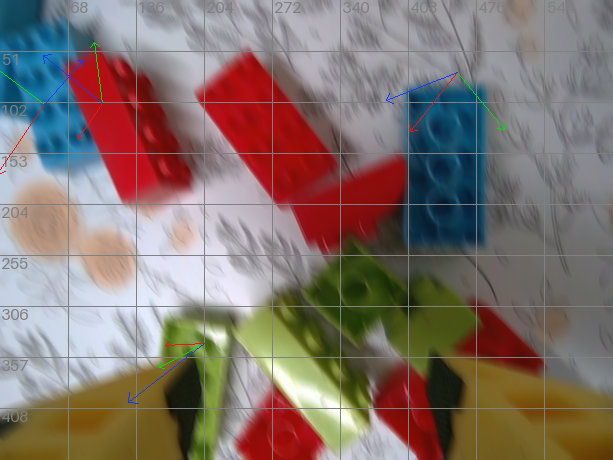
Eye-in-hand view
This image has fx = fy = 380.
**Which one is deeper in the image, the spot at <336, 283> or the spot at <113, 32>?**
spot at <113, 32>

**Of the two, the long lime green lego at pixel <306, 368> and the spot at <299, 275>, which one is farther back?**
spot at <299, 275>

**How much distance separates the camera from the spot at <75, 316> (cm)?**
19.3

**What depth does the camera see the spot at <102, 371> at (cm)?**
19.2

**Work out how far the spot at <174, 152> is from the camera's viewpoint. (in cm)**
17.8

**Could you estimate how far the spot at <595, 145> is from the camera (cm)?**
16.2

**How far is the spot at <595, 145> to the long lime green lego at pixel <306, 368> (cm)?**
15.7

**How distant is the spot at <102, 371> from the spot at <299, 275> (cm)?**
11.5

